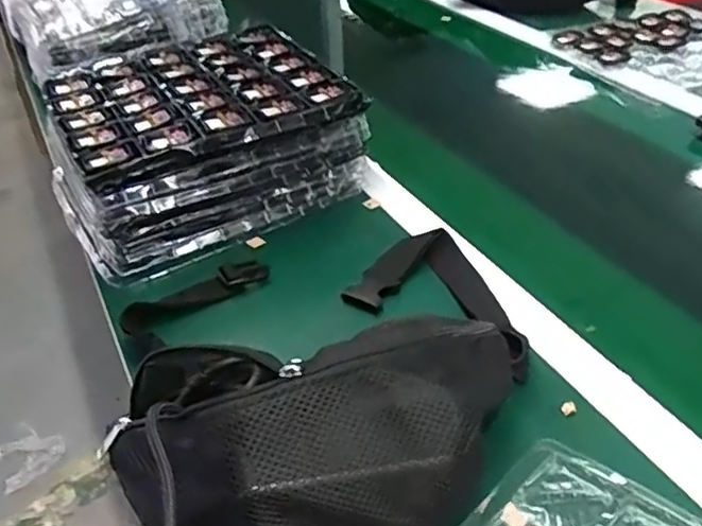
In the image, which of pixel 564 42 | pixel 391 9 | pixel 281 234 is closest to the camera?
pixel 281 234

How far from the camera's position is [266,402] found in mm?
365

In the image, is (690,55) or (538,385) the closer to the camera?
(538,385)

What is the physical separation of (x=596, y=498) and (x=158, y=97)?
543 millimetres

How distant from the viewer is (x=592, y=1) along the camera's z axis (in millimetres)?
1234

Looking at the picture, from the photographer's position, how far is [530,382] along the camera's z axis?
1.607 feet

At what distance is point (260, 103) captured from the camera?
2.175 ft

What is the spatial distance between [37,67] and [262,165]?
1.628 ft

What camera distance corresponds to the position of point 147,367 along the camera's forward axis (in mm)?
411

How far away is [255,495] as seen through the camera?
352 millimetres

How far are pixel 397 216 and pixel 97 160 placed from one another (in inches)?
12.91

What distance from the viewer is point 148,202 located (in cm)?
59.7

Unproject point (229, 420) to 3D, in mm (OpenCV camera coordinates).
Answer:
(-68, 89, 363)

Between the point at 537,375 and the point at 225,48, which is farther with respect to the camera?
the point at 225,48

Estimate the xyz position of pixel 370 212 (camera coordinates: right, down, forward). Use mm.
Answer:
(20, -53, 700)

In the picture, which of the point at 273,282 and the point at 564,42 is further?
the point at 564,42

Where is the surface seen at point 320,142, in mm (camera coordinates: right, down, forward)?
(-31, -118, 654)

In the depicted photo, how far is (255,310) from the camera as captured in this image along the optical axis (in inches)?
24.36

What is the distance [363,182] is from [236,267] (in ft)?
0.609

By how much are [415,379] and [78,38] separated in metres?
0.717

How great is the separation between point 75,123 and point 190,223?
0.148m

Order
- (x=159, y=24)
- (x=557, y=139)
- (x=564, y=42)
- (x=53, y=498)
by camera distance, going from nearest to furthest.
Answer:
(x=159, y=24) < (x=564, y=42) < (x=53, y=498) < (x=557, y=139)

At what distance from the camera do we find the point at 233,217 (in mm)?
648
